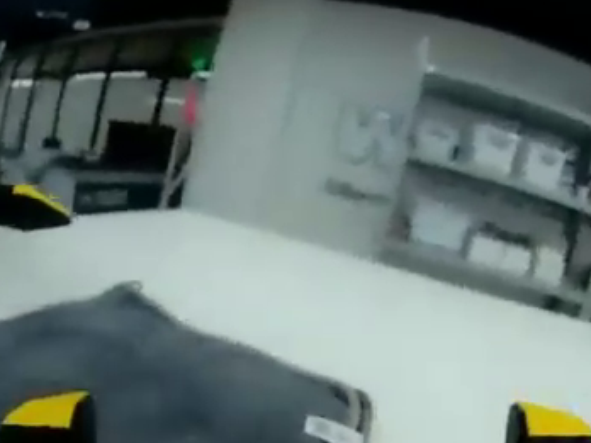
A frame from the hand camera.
farther target (the spot at pixel <347, 43>, the spot at pixel <101, 129>) - the spot at pixel <101, 129>
lens-to-spot at pixel <43, 358> distance - 0.8 feet
the spot at pixel <484, 214> camera depth - 8.1 feet
